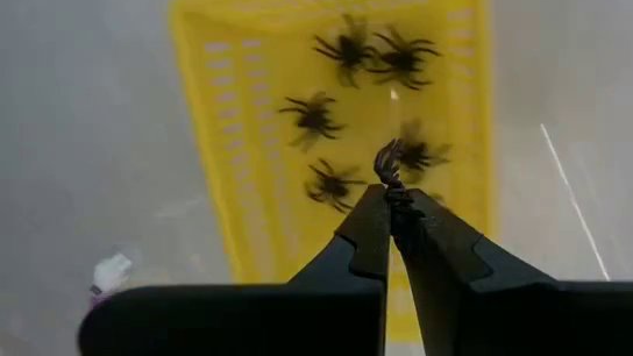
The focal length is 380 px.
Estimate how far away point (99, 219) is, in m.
0.246
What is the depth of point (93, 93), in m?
0.219
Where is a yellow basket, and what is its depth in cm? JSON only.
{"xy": [247, 25], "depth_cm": 16.1}
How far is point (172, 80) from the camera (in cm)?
20.8
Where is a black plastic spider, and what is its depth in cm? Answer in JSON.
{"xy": [329, 192], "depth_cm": 20.7}
